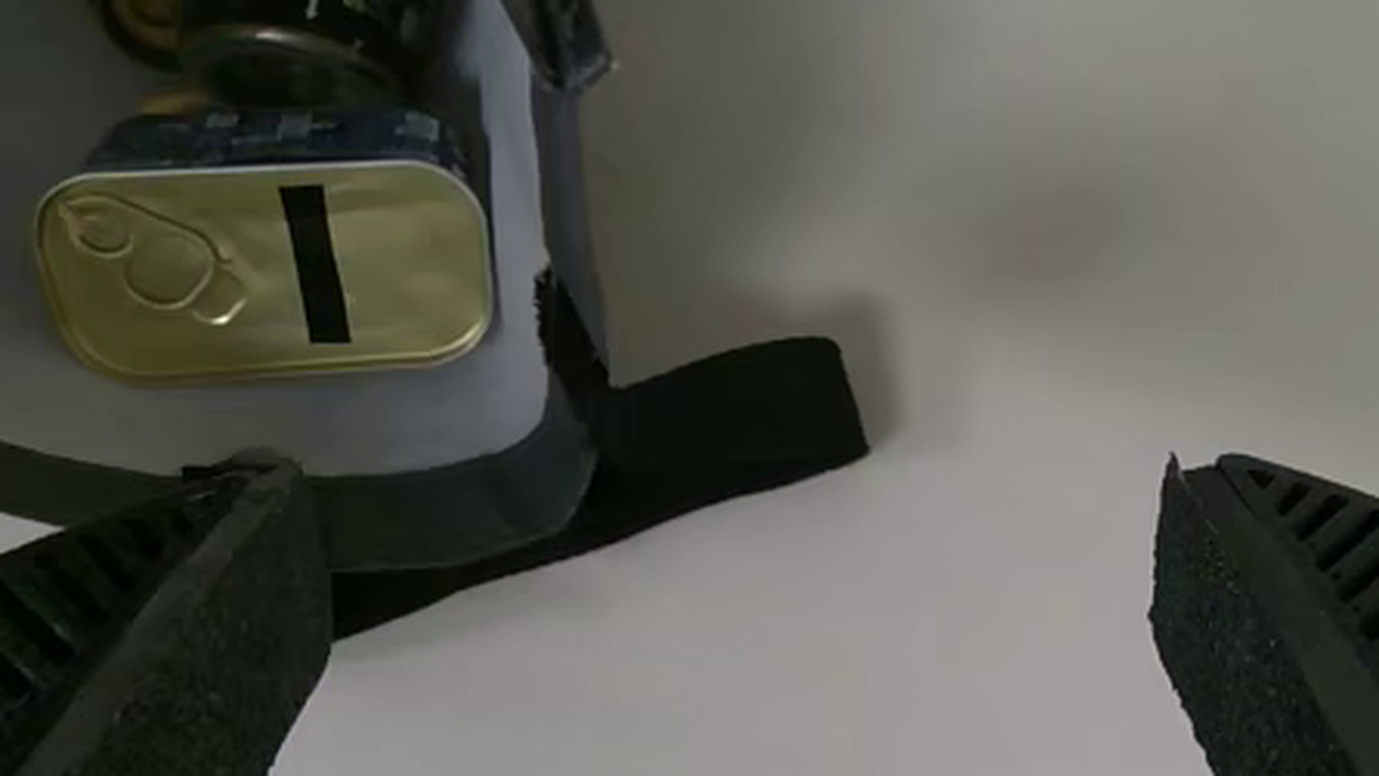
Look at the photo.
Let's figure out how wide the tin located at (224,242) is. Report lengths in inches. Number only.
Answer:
2.6
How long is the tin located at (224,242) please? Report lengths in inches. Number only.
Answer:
4.0
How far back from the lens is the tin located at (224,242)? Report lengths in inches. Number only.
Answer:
11.2
